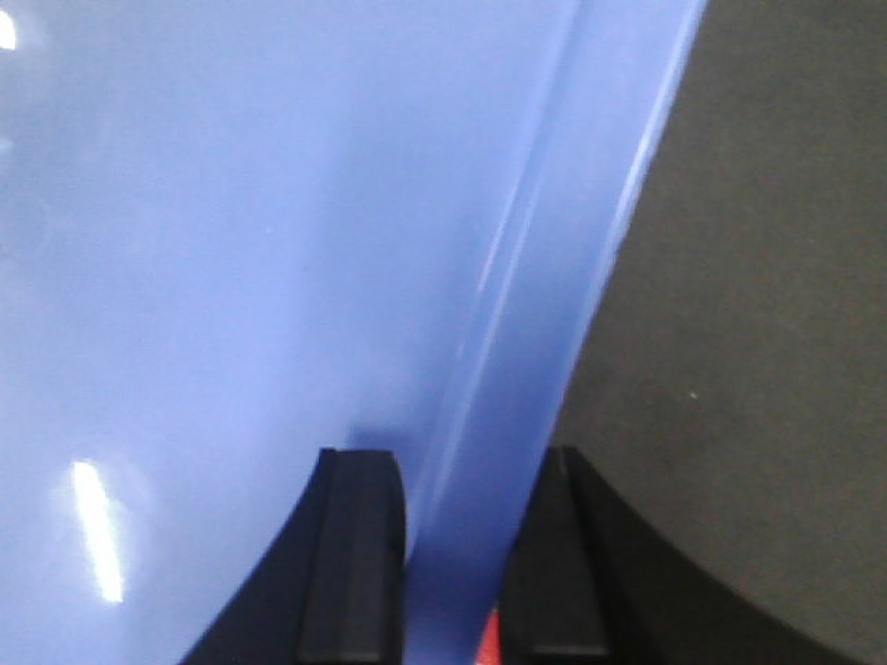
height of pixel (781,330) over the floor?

Its height is 0.000 m.

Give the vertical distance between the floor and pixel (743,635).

Its height is 0.309 m.

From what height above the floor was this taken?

The camera is at 0.382 m.

